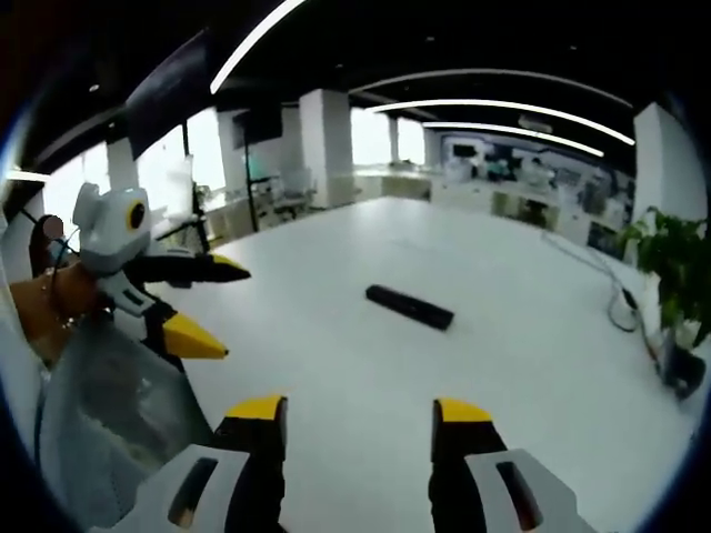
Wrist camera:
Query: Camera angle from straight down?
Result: 64°
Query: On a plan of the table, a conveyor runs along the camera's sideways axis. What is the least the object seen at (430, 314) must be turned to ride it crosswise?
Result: 49°
